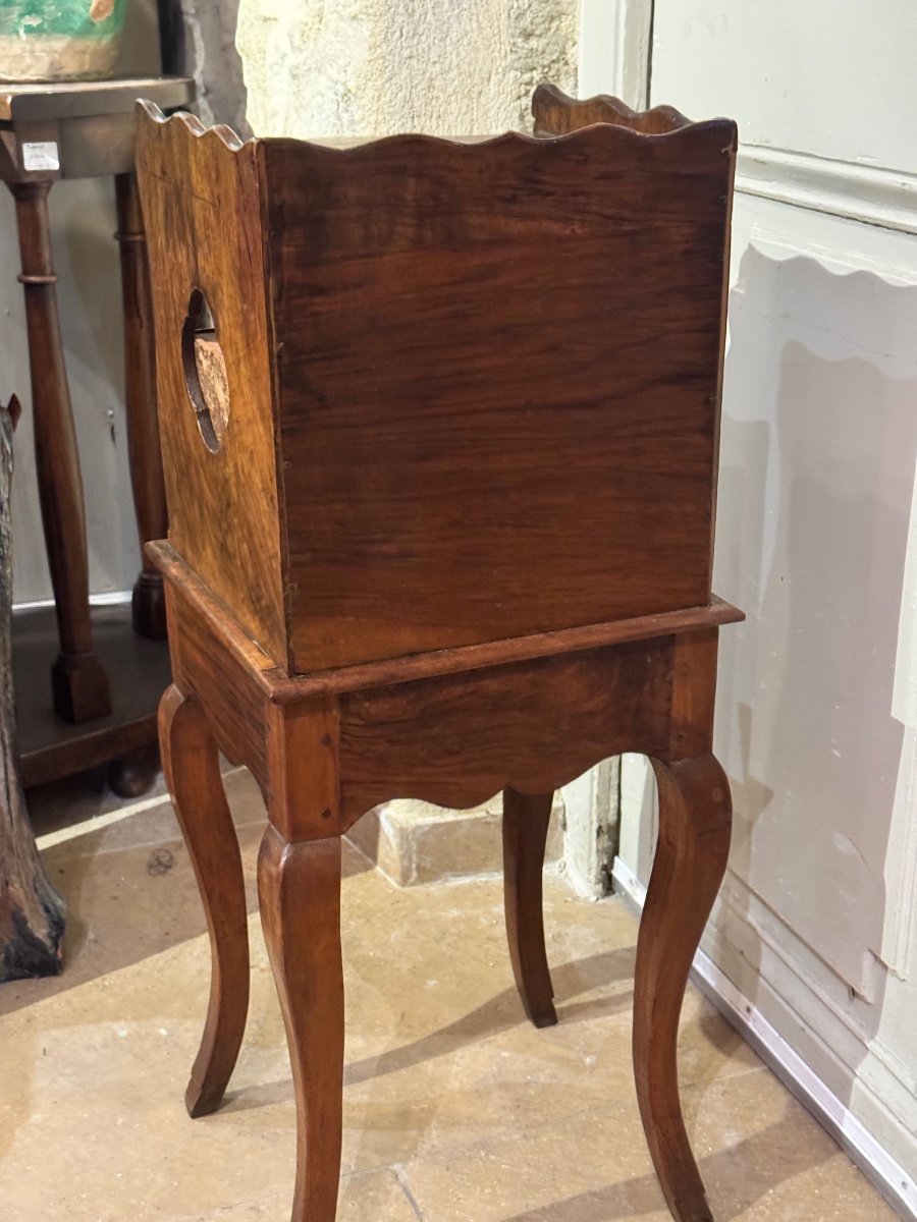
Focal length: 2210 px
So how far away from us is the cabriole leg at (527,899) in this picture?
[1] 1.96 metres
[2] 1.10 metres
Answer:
[1]
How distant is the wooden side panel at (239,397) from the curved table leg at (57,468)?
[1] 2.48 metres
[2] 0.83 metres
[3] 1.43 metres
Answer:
[2]
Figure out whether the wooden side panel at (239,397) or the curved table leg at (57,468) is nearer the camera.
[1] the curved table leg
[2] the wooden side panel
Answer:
[2]
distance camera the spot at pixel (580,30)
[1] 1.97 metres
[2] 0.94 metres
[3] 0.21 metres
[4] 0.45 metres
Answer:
[1]
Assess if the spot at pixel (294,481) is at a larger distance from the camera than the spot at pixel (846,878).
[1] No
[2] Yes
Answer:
[1]
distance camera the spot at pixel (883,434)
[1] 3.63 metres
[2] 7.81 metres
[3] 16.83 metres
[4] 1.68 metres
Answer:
[4]
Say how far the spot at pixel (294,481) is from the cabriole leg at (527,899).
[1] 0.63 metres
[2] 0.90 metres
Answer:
[1]
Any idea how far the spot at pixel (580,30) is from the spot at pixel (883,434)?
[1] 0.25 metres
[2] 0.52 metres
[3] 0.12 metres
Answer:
[2]
